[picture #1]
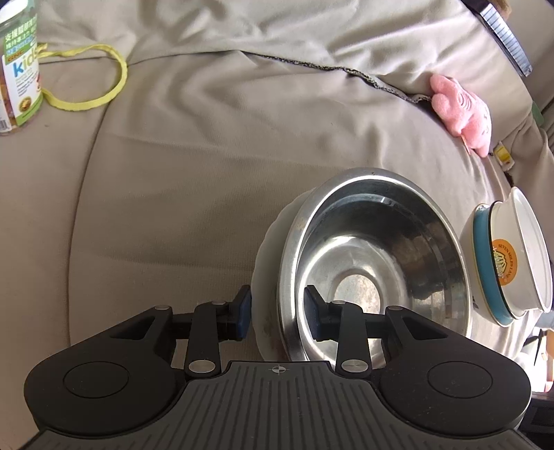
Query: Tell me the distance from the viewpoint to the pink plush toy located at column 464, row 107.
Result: 16.2 inches
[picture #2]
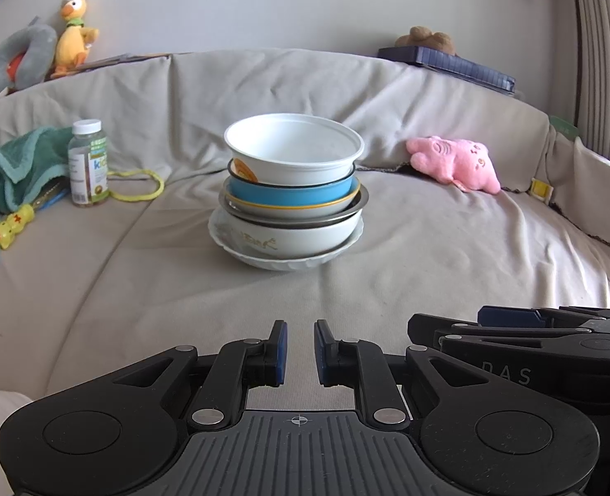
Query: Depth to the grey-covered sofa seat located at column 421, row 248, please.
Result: 15.9 inches
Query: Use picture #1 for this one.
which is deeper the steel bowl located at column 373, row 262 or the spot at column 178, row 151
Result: The spot at column 178, row 151
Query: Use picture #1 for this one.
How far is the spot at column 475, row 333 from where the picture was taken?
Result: 9.9 inches
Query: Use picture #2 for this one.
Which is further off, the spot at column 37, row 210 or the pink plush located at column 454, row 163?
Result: The pink plush located at column 454, row 163
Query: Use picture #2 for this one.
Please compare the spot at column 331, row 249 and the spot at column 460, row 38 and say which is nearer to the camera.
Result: The spot at column 331, row 249
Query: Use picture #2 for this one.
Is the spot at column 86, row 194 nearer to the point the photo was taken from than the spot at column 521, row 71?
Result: Yes
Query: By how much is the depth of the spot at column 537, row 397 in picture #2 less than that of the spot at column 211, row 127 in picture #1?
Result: 7.4 inches
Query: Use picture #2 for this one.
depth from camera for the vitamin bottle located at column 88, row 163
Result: 17.6 inches
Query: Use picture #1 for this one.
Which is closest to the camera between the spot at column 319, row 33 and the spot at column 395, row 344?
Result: The spot at column 395, row 344
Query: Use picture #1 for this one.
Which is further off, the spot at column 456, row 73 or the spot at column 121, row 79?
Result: The spot at column 456, row 73
